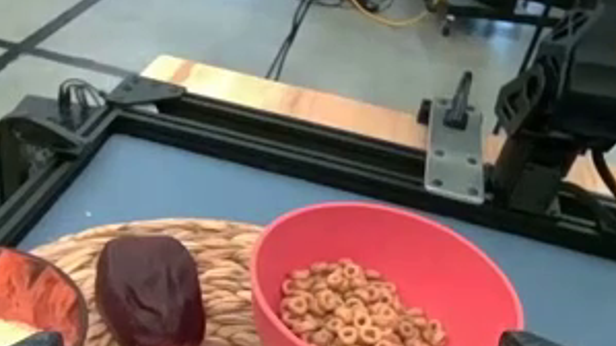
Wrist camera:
| depth to the point at x=81, y=262 (inches) | 17.2 |
| depth gap the point at x=15, y=36 vs the point at x=277, y=171 (inches) | 82.7 |
| the point at x=29, y=132 depth value (inches) | 20.9 |
| more distant of the point at x=215, y=307 / the point at x=9, y=40 | point at x=9, y=40 |
| the point at x=85, y=73 depth value (inches) | 99.5 |
| dist the point at x=215, y=307 to the point at x=9, y=40 (inches) | 101.7 |
